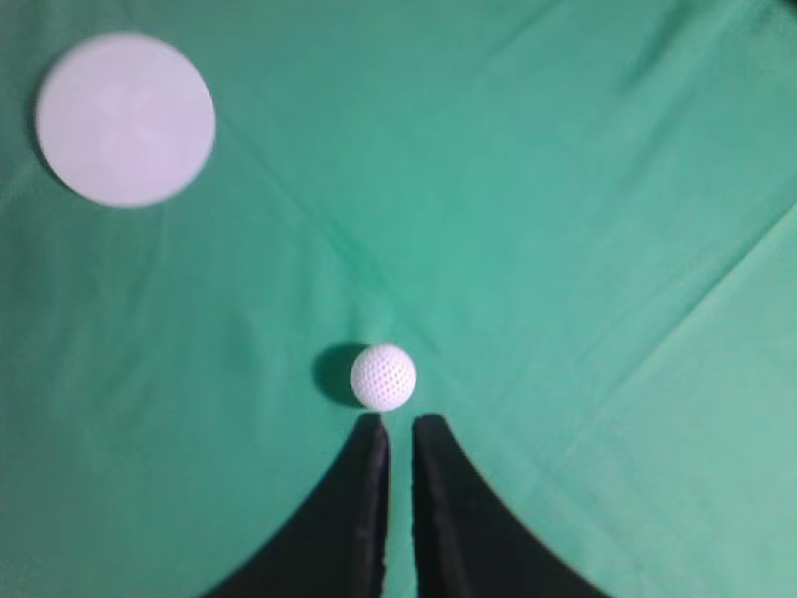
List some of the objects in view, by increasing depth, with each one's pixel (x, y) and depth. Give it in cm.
1. white golf ball: [382, 376]; 36.7 cm
2. white round plate: [126, 120]; 43.8 cm

